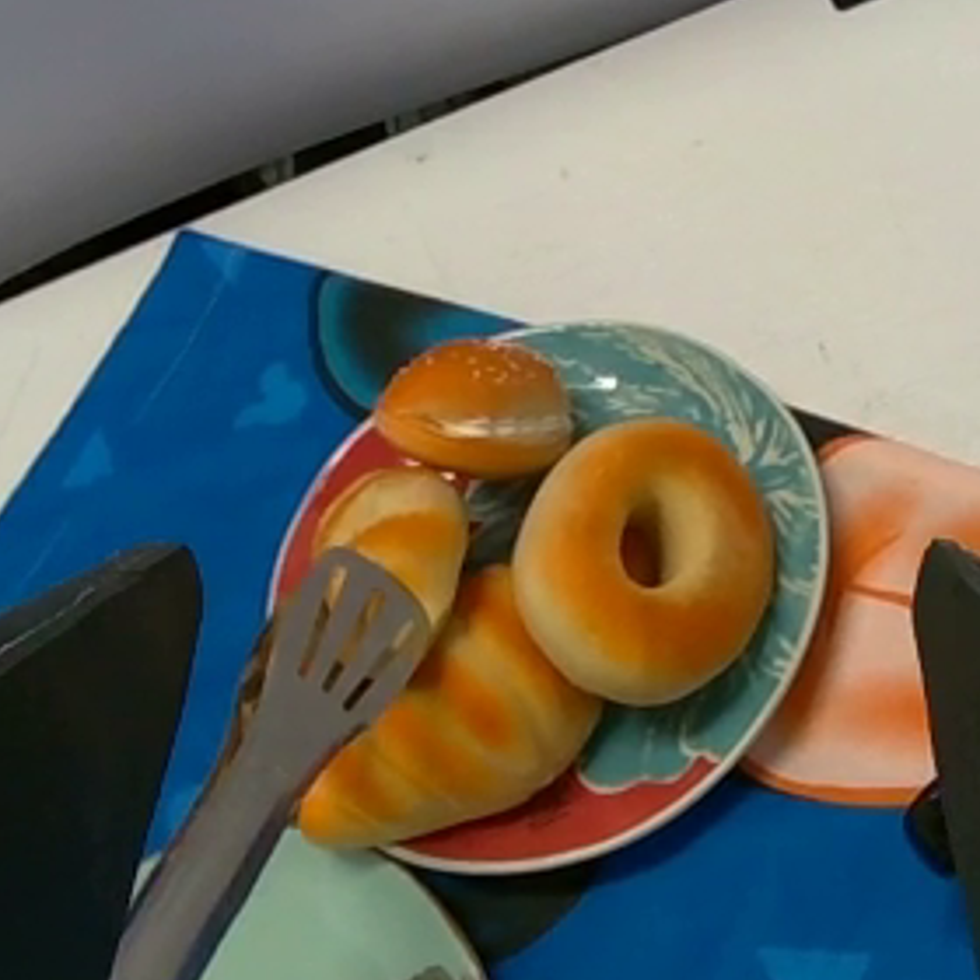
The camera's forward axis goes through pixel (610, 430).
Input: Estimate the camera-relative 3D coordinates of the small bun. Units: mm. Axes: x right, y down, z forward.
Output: (-46, -5, 477)
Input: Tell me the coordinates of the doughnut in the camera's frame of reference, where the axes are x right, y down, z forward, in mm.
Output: (17, 42, 442)
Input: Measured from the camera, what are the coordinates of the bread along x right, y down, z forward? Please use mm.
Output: (-46, 91, 432)
